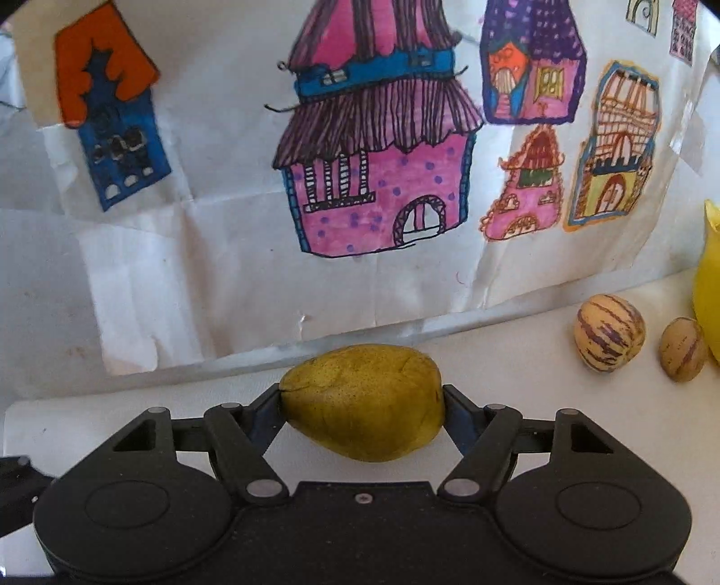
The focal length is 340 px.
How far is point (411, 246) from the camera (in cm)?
14.6
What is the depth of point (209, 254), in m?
0.126
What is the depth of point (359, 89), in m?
0.096
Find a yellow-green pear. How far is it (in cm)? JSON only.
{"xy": [365, 401], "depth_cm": 11.2}
